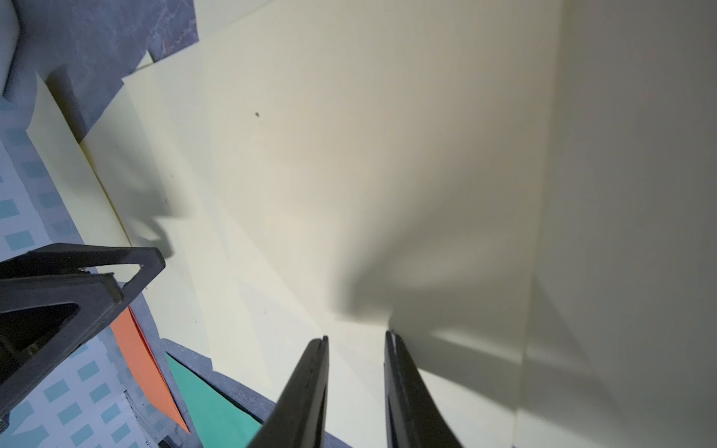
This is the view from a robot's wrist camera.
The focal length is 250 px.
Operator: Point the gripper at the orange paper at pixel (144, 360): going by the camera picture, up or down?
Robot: Down
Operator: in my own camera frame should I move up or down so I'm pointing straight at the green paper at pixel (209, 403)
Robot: Down
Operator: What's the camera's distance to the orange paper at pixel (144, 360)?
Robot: 356 mm
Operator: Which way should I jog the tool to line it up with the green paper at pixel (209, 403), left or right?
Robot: Left
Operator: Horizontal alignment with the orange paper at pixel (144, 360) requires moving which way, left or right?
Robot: Left
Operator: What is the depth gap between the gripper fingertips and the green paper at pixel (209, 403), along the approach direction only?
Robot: 84 mm
